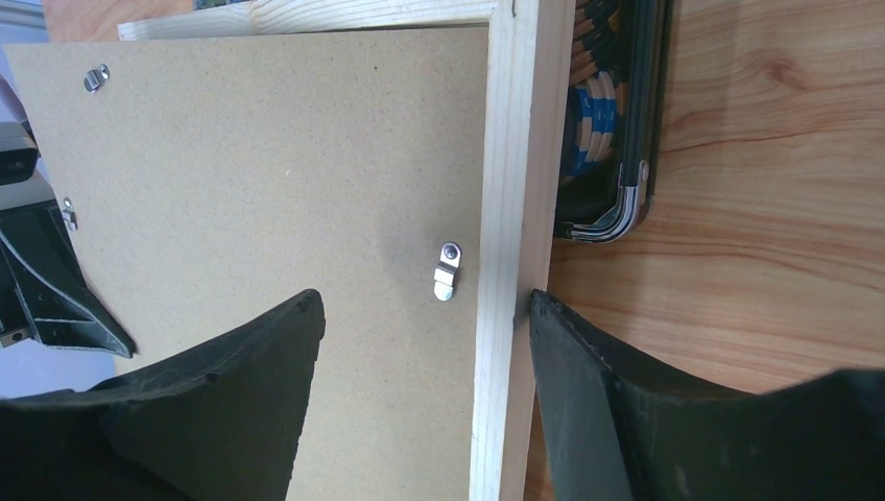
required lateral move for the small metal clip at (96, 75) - left
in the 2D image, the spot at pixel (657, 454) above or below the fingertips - below
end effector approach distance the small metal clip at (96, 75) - 5.4 in
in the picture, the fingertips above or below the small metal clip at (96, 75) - below
